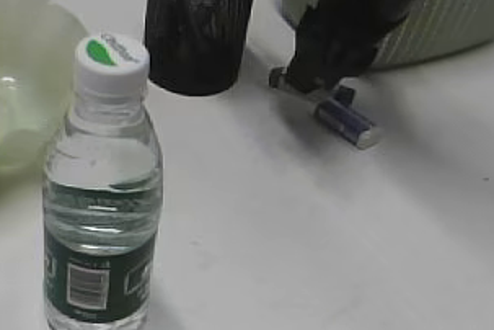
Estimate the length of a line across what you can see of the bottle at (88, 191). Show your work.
True size ≈ 5.5 cm
Edges: (43, 191), (162, 191)
Apparent size = 162 - 43 = 119 px
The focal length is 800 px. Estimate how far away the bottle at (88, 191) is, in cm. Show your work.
Depth = focal length * true size / apparent size = 800 * 5.5 / 119 = 37.0 cm
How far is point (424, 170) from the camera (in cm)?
56.5
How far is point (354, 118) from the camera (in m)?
0.573
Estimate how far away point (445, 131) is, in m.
0.599
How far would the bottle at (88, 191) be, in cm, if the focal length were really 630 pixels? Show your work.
Depth = focal length * true size / apparent size = 630 * 5.5 / 119 = 29.1 cm
